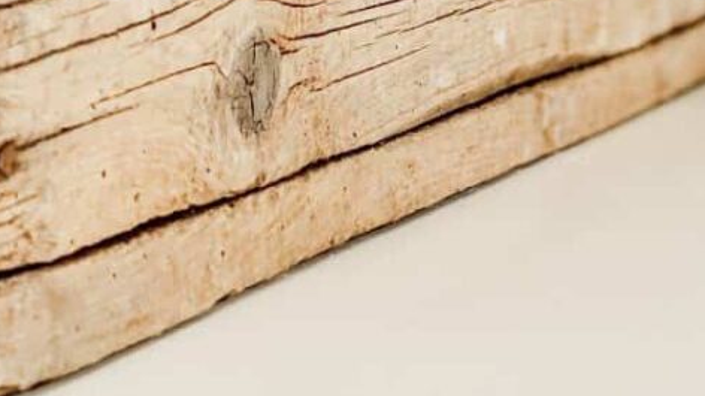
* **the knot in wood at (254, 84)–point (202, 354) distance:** 10.2 centimetres
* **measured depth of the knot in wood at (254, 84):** 95.8 centimetres
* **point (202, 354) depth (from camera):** 89.7 centimetres
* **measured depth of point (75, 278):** 87.2 centimetres
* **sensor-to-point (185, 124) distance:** 92.2 centimetres
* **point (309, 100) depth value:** 99.0 centimetres
